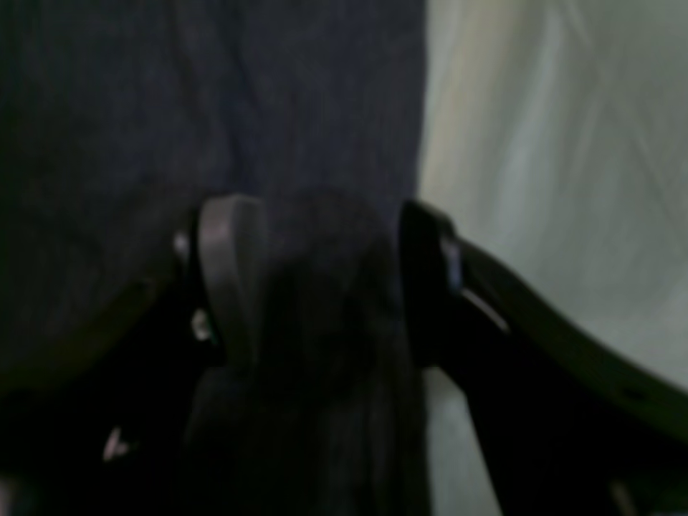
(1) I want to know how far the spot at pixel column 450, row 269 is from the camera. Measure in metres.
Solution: 0.08
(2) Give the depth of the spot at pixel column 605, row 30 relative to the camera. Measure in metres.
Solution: 0.14
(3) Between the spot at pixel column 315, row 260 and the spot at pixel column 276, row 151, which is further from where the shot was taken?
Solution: spot at pixel column 276, row 151
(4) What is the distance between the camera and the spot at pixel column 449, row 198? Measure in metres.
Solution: 0.14
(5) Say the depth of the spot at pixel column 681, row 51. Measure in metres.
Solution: 0.14
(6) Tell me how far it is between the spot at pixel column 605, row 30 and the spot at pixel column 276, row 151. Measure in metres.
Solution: 0.13
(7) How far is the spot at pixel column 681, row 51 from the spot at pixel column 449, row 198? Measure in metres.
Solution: 0.10
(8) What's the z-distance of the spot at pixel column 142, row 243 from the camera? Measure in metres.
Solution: 0.13
